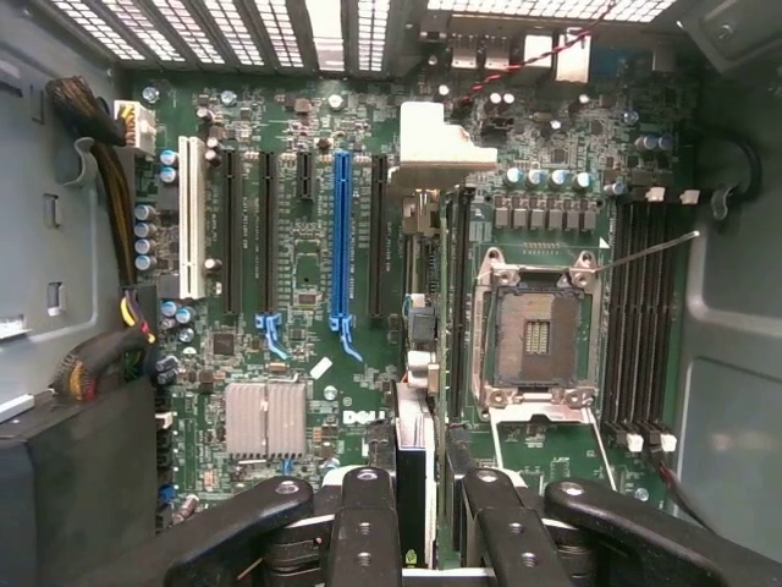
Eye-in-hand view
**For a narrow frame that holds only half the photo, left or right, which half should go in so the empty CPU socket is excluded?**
left

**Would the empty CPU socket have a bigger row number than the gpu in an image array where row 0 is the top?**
no

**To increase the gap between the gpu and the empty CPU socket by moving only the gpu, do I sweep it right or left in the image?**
left

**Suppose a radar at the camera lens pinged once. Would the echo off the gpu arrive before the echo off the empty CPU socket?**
yes

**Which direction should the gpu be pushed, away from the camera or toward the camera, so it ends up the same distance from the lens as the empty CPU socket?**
away from the camera

